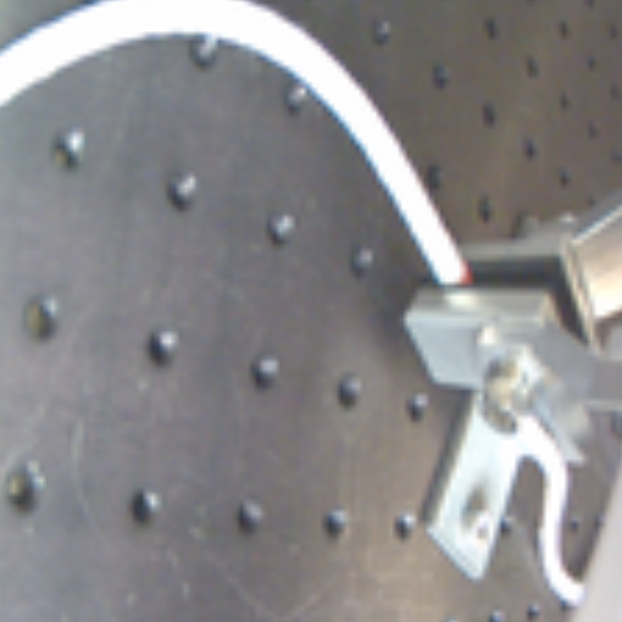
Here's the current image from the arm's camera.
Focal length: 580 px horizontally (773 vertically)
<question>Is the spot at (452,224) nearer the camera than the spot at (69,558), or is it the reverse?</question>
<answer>the spot at (69,558)</answer>
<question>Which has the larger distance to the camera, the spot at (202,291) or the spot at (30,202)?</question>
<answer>the spot at (202,291)</answer>
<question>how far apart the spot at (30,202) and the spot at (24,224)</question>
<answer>0.3 cm</answer>
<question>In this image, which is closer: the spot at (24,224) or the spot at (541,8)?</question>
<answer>the spot at (24,224)</answer>
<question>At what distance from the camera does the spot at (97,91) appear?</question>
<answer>10.5 cm</answer>
